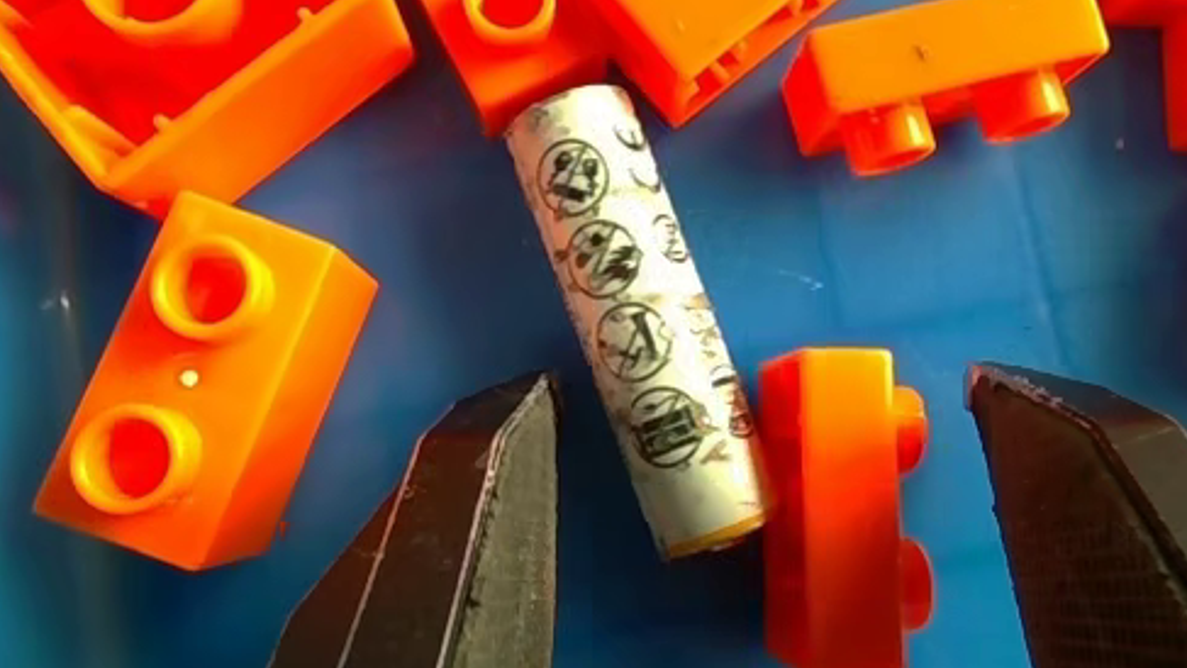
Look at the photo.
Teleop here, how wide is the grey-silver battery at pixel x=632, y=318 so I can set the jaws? Something like 1.3 centimetres.
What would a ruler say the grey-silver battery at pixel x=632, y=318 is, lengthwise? 4.7 centimetres.
